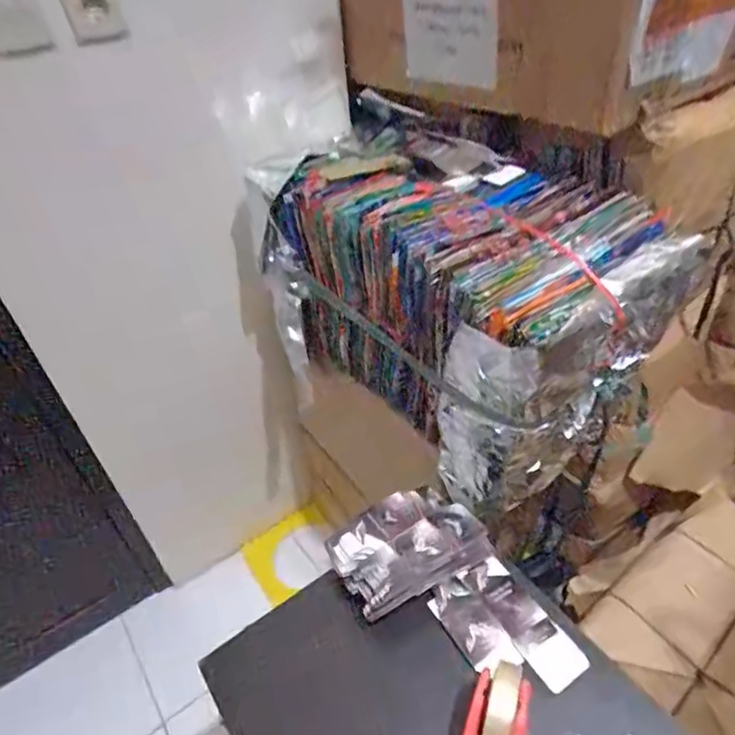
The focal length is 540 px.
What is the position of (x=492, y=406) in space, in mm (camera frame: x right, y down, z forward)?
(177, 55, 765)

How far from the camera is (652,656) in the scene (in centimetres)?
97.0

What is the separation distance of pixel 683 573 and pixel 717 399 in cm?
36.4

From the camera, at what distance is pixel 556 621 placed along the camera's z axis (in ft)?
2.18

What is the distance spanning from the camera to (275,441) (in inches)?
50.45

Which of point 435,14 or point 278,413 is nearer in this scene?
point 435,14

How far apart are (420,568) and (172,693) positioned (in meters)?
1.01

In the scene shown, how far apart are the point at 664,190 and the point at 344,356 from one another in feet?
1.99

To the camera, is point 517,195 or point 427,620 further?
point 517,195

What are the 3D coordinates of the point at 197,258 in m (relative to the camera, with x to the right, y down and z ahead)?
(-0.260, -0.166, 0.829)

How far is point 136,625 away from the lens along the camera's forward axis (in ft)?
4.55

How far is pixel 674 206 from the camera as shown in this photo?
0.83 meters

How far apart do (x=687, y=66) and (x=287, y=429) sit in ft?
3.24

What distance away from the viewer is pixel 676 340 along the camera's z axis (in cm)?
103.6

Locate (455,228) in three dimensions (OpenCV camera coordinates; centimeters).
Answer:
(12.1, -19.2, 74.6)

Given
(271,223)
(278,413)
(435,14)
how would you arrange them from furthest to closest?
(278,413) > (271,223) > (435,14)

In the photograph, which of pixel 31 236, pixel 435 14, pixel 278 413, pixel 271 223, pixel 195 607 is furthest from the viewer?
pixel 195 607

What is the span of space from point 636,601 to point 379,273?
79.6 centimetres

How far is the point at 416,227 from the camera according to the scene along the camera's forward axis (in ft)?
2.47

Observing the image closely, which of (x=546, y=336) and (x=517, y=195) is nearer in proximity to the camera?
(x=546, y=336)

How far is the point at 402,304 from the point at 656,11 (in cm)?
47.7

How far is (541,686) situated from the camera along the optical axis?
62.5cm

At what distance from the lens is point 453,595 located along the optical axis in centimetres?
70.1
